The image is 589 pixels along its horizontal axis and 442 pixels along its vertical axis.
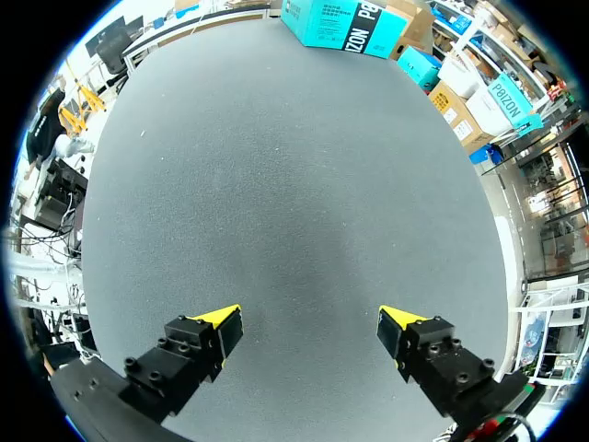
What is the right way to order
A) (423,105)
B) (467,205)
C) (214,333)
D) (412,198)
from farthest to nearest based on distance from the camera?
(423,105) → (467,205) → (412,198) → (214,333)

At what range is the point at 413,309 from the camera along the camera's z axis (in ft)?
0.597

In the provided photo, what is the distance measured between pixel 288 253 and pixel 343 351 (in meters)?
0.110

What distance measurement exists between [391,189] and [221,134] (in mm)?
212

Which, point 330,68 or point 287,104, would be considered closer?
point 287,104

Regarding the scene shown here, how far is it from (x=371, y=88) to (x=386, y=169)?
0.601 feet

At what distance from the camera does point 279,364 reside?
15.0cm

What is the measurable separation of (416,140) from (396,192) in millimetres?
122

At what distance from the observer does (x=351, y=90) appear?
0.801ft

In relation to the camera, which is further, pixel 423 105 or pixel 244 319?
pixel 423 105

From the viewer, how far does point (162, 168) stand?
17.0 cm

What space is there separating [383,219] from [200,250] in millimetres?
189

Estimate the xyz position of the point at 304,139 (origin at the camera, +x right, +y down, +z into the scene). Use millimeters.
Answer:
(-3, -109, 204)

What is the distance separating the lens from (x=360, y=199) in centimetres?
19.8

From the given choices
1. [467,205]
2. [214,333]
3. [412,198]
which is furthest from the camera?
[467,205]

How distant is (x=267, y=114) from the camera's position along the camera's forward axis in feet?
0.675

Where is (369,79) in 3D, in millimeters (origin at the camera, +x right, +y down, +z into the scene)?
(118, -293, 265)

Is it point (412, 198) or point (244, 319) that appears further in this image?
point (412, 198)

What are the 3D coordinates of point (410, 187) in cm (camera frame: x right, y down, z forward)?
(13.2, -6.0, 21.6)

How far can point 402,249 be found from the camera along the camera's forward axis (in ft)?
0.638

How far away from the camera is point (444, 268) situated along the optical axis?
20.0 cm

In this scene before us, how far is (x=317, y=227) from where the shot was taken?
18.4 centimetres

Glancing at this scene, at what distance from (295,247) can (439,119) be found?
39.7 cm
